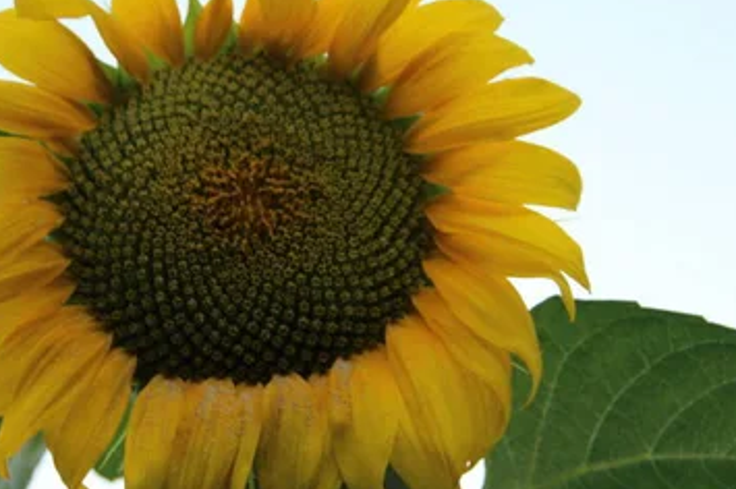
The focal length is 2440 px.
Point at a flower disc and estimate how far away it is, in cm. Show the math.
Position in the image: (243, 220)
Edges: (65, 220), (426, 224)
Size in the image = sqrt((426 - 65)**2 + (224 - 220)**2) = 361 px
True size ~ 13.1 cm
Depth = focal length * true size / size in the image = 2440 * 13.1 / 361 = 88.5 cm
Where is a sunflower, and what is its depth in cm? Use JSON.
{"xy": [258, 235], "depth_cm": 88.0}
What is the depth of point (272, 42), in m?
0.900
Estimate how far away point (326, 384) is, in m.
0.870
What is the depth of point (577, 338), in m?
0.934
